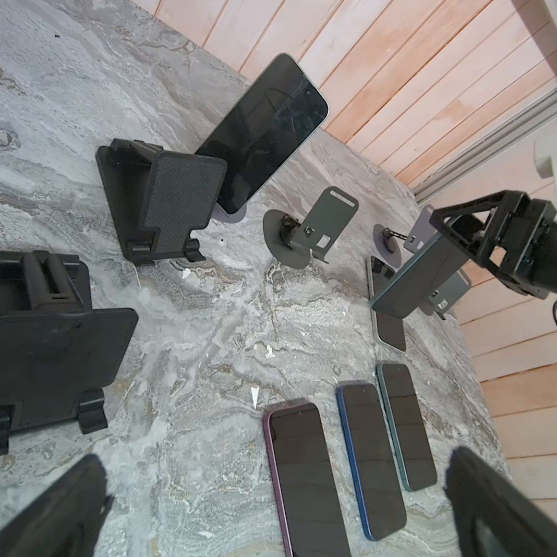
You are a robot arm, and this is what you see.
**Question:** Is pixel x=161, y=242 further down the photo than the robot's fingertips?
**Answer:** no

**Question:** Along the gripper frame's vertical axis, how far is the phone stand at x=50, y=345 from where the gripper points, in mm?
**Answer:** 27 mm down

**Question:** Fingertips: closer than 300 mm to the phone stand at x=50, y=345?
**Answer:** yes

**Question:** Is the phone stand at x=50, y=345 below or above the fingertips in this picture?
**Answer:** above

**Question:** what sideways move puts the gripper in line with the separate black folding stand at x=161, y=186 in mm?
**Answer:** 87 mm to the left

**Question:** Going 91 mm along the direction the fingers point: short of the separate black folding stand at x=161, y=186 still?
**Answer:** yes

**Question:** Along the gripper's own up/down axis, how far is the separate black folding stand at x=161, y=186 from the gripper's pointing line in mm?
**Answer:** 17 mm up

